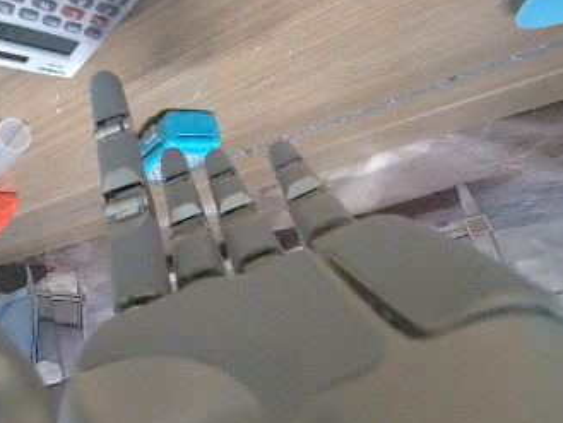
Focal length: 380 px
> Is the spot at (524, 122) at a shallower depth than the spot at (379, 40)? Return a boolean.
False
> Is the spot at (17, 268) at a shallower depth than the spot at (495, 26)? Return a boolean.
False
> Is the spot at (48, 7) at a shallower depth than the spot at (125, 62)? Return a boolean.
True
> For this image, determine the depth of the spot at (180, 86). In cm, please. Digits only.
24.5
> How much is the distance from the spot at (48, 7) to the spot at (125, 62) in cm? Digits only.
6.4
